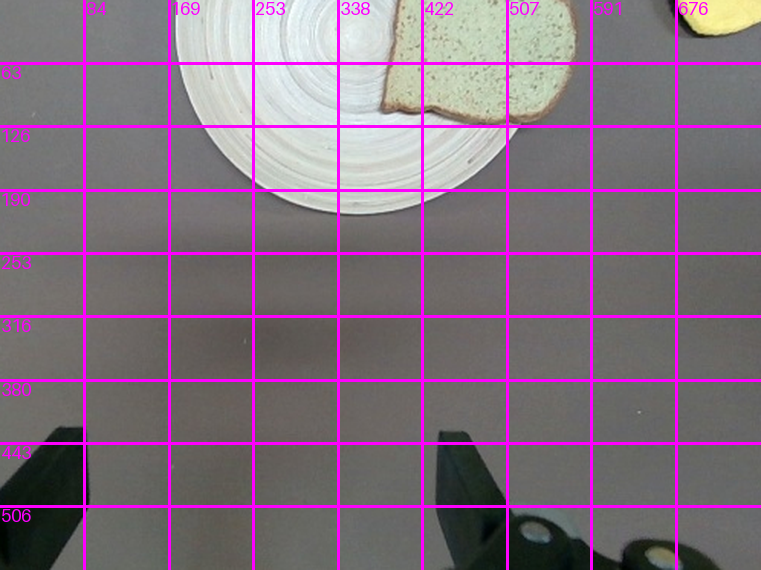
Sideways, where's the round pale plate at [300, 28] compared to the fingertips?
Maybe 0.008 metres to the right.

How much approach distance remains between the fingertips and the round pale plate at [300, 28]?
Close to 0.358 metres.

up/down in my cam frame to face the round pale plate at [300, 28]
Move up in the image.

